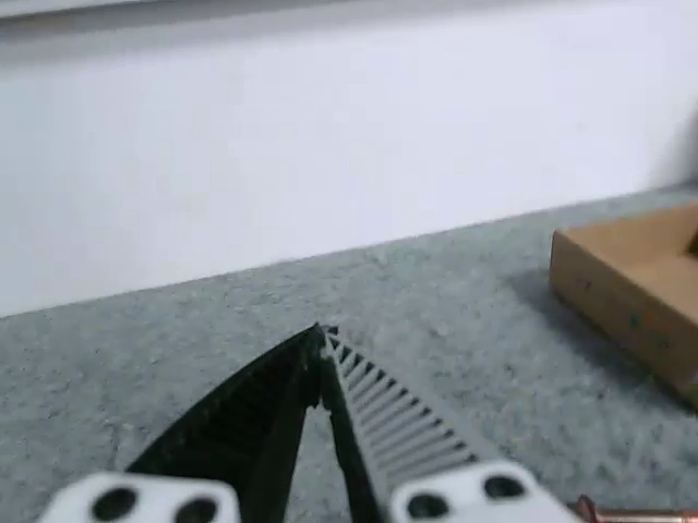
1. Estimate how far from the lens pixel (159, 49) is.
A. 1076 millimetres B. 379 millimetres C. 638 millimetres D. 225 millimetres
B
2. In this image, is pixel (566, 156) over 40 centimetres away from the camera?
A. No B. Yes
B
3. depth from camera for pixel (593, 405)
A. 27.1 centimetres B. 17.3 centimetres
A
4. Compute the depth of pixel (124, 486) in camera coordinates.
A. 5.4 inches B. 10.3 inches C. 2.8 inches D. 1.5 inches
C
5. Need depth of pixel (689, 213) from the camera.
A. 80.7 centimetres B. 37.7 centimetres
B
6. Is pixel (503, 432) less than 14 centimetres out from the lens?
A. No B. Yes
A
